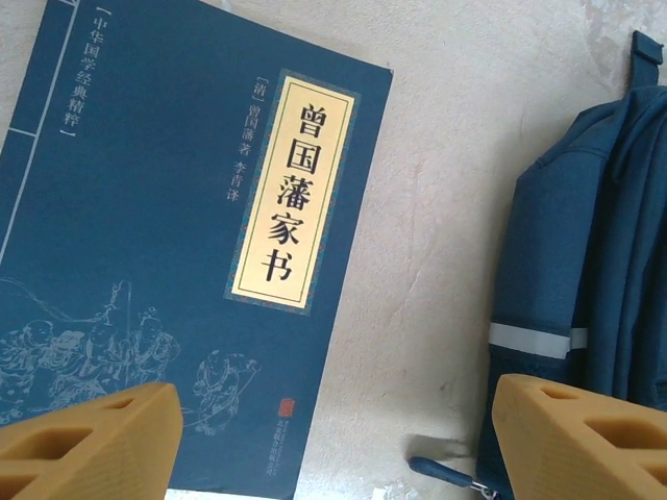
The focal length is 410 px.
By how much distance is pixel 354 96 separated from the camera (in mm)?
173

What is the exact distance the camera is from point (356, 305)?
0.635 feet

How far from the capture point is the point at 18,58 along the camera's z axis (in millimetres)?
148

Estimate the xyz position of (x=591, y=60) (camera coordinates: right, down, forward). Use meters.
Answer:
(0.159, -0.115, 0.246)

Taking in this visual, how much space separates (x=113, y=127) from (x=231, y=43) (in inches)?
2.25

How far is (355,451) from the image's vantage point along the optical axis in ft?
0.635

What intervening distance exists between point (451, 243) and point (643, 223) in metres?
0.087

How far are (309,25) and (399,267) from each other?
4.74 inches

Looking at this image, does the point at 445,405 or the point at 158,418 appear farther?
the point at 445,405

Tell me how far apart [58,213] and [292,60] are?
10.6cm

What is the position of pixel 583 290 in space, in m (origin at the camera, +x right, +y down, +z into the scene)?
(0.124, 0.020, 0.198)

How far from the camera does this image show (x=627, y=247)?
0.191 metres

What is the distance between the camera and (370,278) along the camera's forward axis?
0.196 meters

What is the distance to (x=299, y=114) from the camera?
0.167 metres

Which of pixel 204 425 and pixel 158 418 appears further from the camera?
pixel 204 425

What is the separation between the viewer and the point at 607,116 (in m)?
0.207
